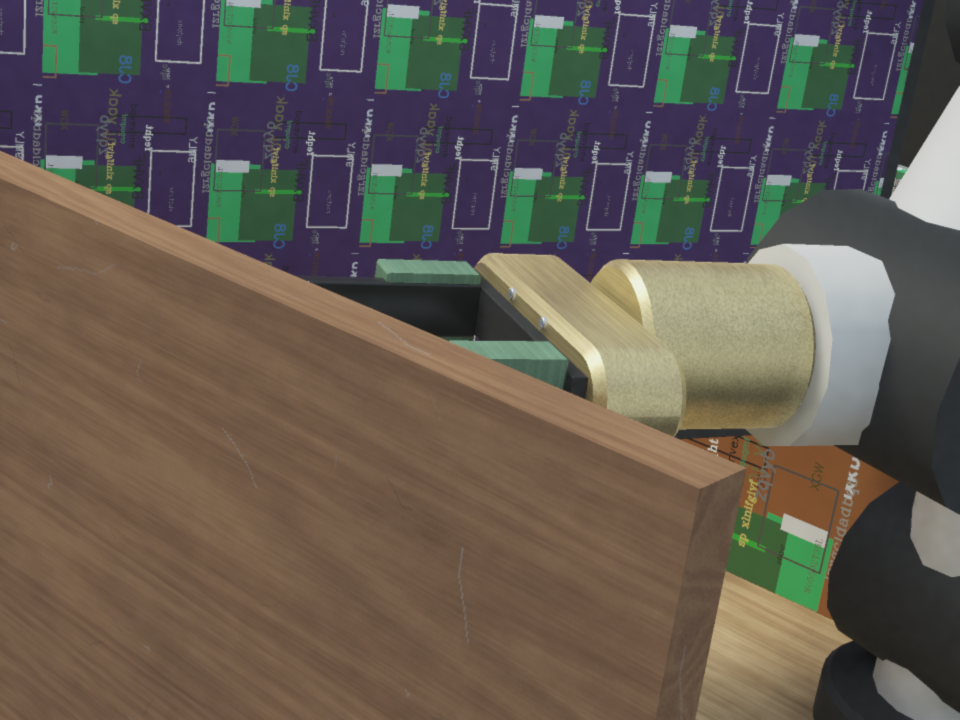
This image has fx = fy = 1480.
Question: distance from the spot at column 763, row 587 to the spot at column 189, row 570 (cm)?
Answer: 66.3 cm

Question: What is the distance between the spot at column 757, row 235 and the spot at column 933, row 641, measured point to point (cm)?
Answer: 25.2 cm

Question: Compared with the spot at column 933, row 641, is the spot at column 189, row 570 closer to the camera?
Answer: yes

